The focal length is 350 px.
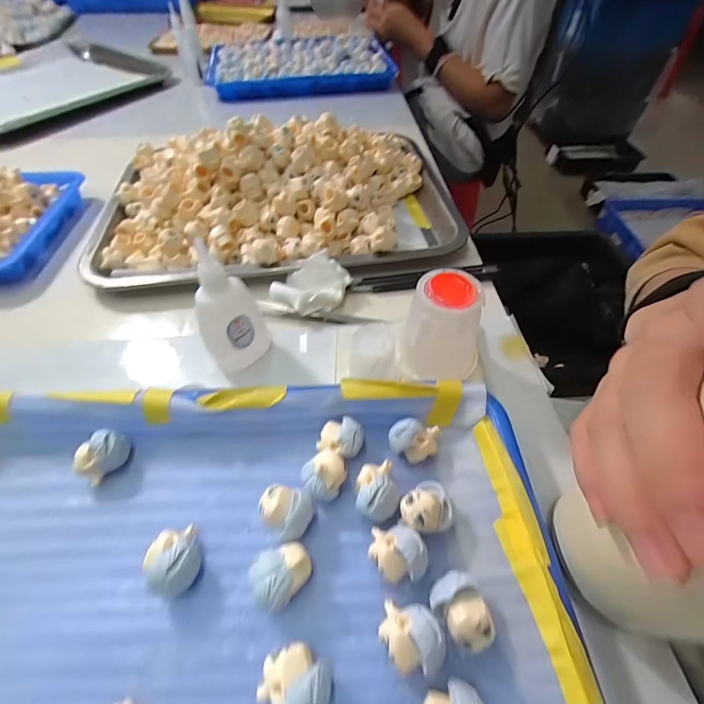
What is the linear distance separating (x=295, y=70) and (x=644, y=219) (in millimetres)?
1695

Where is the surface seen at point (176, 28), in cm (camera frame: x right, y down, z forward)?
(-30.8, -56.6, 62.1)

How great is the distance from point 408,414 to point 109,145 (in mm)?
639

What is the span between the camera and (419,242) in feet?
1.184

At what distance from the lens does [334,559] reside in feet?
0.599

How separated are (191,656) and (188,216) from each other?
1.036ft

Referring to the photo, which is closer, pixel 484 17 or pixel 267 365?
pixel 267 365

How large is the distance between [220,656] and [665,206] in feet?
7.310

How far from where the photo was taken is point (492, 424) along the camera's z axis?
0.207 metres

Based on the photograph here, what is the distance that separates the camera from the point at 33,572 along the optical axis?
0.179m

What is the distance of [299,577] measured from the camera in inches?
6.41

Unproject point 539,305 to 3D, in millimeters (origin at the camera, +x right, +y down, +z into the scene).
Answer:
(292, -73, 555)

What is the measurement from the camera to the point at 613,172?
6.590 ft

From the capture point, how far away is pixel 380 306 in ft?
0.995

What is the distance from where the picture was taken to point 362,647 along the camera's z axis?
0.161 meters

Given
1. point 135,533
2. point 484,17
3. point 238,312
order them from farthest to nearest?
point 484,17
point 238,312
point 135,533

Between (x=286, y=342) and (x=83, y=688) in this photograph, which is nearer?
(x=83, y=688)

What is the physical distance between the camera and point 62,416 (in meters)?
0.212

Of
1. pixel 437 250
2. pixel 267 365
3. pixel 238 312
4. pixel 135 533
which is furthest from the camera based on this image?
pixel 437 250

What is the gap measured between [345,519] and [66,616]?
137 mm

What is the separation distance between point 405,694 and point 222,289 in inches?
8.65

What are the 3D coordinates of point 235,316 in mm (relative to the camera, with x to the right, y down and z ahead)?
(-77, -23, 232)
